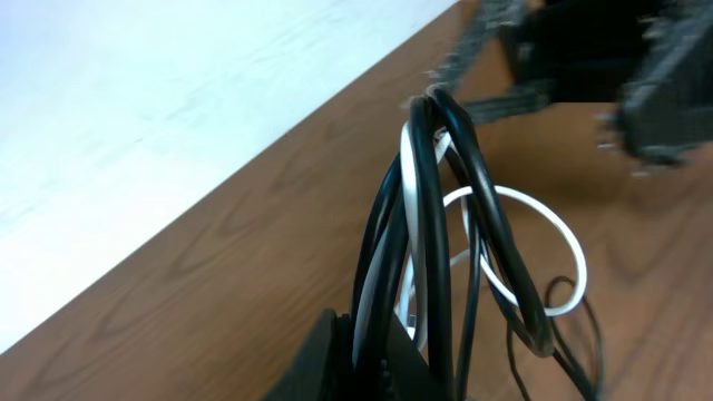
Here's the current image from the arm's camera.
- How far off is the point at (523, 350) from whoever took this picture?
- Roughly 13.4 inches.
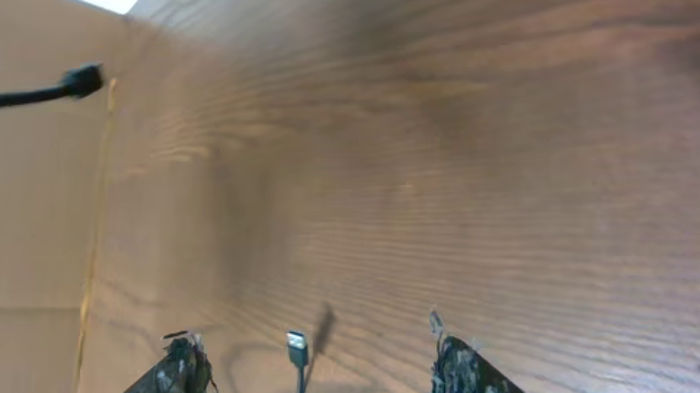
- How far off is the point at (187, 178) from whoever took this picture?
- Roughly 22.6 inches.
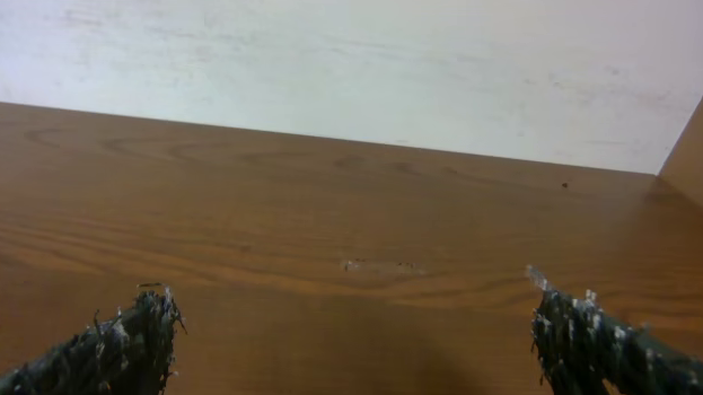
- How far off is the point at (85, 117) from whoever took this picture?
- Roughly 22.7 inches.
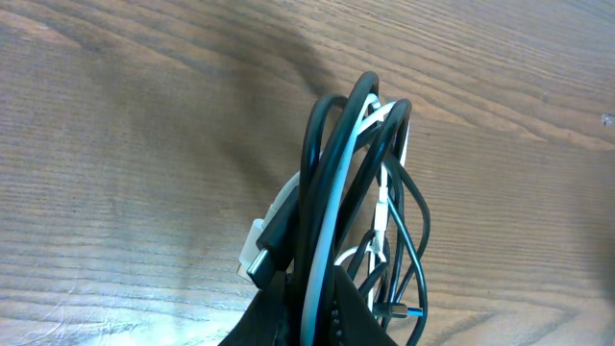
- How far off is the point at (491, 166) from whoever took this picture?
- Roughly 12.5 inches.
